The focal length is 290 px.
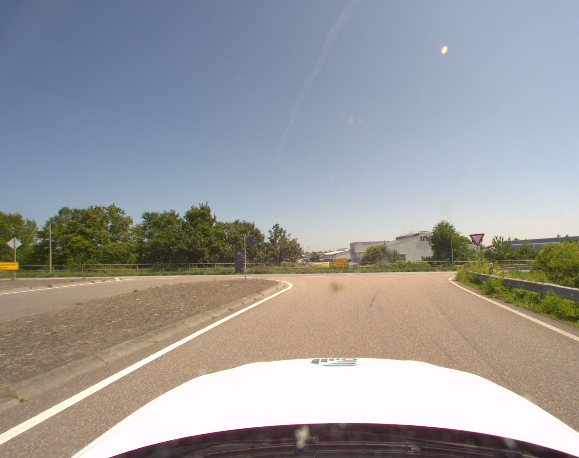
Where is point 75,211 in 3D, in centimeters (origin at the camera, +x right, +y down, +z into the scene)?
(-2761, -208, 4242)

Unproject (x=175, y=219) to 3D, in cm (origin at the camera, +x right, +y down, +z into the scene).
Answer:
(-1537, -108, 4227)

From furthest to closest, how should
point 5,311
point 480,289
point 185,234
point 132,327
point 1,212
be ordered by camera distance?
point 1,212, point 185,234, point 480,289, point 5,311, point 132,327

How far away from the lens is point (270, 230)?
135 feet

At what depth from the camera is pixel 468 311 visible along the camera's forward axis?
6.63 meters

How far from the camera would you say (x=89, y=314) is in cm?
726

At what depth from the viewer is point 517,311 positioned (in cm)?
637

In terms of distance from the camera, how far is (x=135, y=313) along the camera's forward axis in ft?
24.4

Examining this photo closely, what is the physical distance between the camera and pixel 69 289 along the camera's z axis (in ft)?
51.9

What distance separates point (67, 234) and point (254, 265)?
26571mm

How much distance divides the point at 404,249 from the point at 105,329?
235ft

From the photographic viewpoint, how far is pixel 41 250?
39.8m

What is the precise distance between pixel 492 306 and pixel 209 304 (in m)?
8.07

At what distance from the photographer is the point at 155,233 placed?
134ft

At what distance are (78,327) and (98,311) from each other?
163 cm

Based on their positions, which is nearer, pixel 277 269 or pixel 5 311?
pixel 5 311

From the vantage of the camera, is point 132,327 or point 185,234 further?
point 185,234

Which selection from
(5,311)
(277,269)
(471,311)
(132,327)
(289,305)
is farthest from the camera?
(277,269)

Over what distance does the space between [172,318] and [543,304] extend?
920cm

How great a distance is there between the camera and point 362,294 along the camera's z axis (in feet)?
34.4

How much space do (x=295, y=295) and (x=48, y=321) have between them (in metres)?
6.72

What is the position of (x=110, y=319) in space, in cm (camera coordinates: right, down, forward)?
(-387, 198, 679)

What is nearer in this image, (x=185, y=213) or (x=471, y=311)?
(x=471, y=311)
